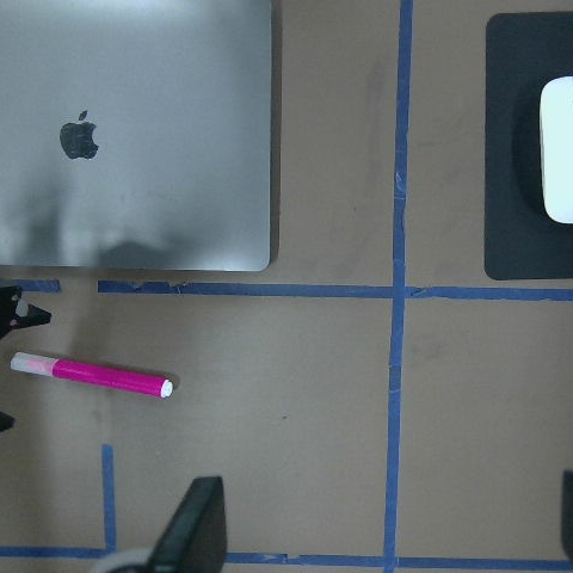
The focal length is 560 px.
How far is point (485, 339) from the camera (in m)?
0.47
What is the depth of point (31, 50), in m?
0.43
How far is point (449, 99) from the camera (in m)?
0.44
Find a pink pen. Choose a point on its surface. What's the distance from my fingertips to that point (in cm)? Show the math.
Where the fingertips would meet: at (389, 486), depth ≈ 16.0 cm
Pink pen: at (148, 384), depth ≈ 46.2 cm
Ahead = object depth - fingertip depth = 46.2 - 16.0 = 30.2 cm
Right of the fingertips ≈ -17.8 cm
Down from the fingertips ≈ 2.4 cm
Straight-line distance = √(ahead² + right² + down²) = √(30.2² + (-17.8)² + 2.4²) = 35.1 cm
